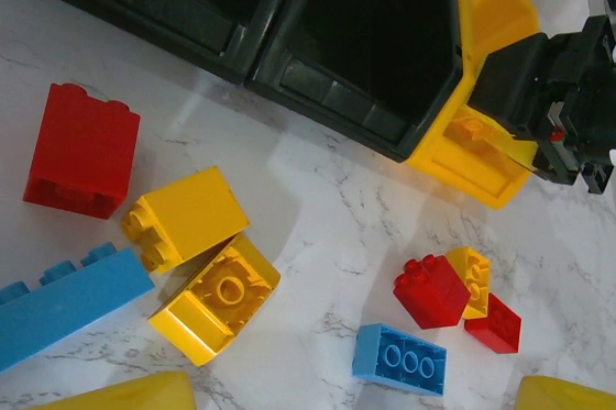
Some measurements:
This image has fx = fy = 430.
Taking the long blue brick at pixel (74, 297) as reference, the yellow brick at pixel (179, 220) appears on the right side in the photo.
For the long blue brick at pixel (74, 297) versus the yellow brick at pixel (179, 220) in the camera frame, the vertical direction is down.
